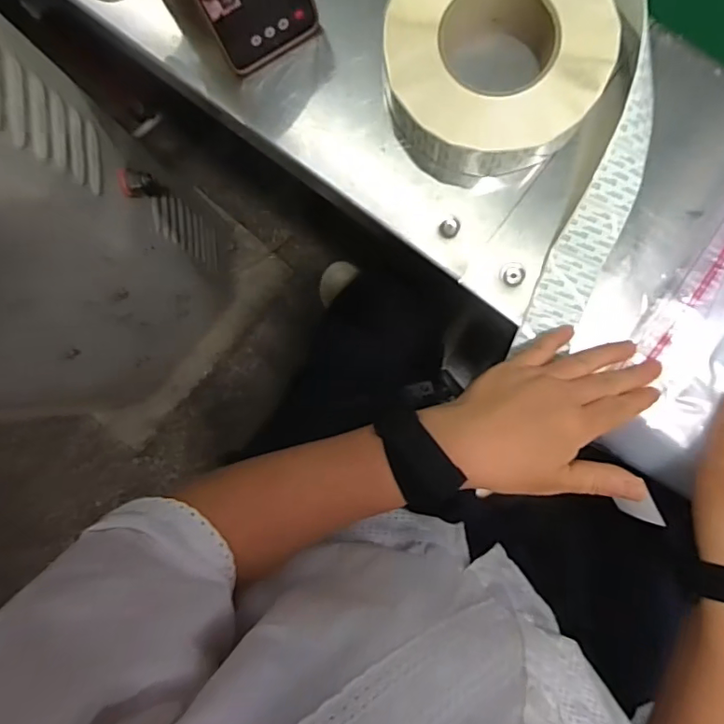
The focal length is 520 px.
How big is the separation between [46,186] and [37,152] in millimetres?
34

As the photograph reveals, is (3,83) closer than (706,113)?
No

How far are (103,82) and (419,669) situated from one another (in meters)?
1.157

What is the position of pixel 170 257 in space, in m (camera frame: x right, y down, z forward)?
(-0.291, -0.159, 0.797)

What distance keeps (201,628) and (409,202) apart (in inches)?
12.18

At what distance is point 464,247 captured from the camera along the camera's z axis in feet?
1.296

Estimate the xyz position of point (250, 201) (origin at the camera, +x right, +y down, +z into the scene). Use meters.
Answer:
(-0.249, -0.358, 1.174)

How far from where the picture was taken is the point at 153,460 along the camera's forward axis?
115.8cm

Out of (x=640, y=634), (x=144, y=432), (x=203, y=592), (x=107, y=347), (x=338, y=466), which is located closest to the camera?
(x=203, y=592)

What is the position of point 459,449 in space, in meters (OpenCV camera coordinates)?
(0.057, 0.051, 0.307)

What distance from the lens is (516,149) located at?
354 mm

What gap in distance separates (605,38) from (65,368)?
2.749 ft

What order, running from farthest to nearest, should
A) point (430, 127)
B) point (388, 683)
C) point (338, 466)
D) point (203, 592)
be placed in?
point (430, 127) > point (338, 466) > point (203, 592) > point (388, 683)

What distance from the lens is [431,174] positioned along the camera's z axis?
0.399 meters

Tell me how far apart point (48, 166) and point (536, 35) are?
1.481 feet

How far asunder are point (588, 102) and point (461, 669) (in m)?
0.346

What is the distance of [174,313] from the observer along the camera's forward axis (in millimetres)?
918

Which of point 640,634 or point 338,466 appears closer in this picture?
point 338,466

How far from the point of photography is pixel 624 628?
0.453m

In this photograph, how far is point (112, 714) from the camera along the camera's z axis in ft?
0.600

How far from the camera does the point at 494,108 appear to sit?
0.354m

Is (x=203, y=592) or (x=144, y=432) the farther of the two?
(x=144, y=432)

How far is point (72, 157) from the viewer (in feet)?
1.795
